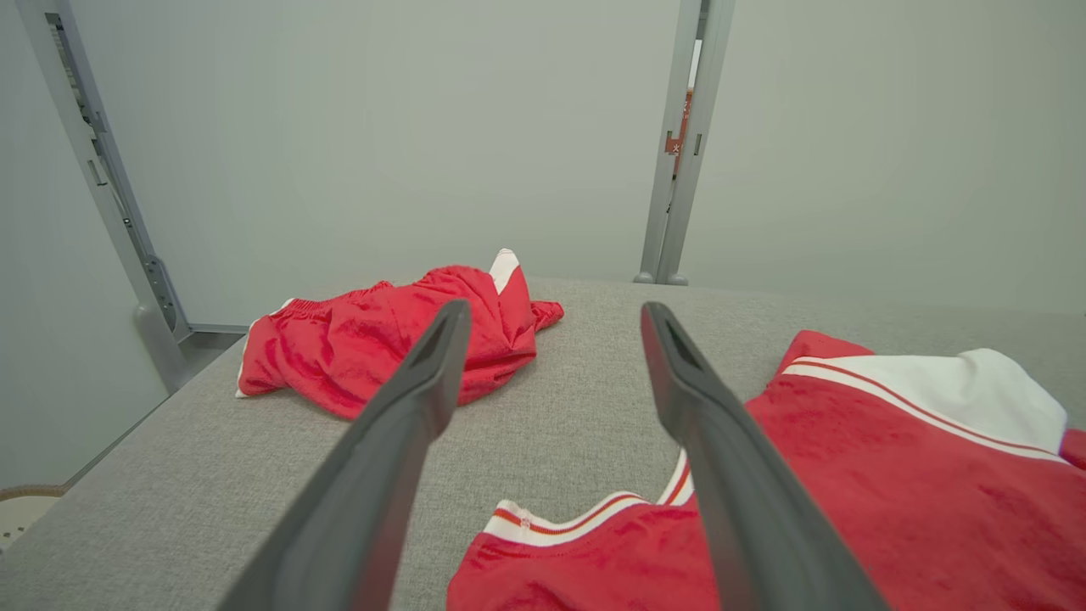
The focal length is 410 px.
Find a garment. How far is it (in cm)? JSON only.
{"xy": [326, 346], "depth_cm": 30.1}
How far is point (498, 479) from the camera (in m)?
0.235
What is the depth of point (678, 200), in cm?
73.2
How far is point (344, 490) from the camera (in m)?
0.060
